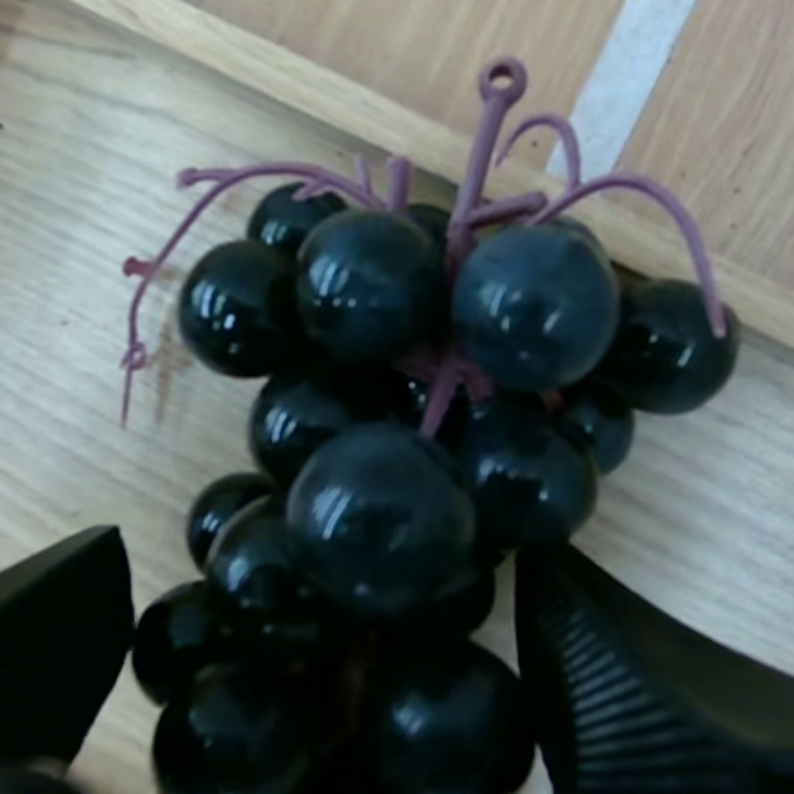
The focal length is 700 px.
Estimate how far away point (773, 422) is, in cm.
12.3
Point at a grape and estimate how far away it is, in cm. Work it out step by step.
Location: (397, 454)
Edges: (320, 445), (440, 598)
Size in the image = √((440 − 320)² + (598 − 445)²) = 194 px
Real size ≈ 2.2 cm
Depth = focal length × real size ÷ size in the image = 700 × 2.2 ÷ 194 = 7.9 cm
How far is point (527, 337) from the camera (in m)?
0.08
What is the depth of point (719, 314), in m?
0.10
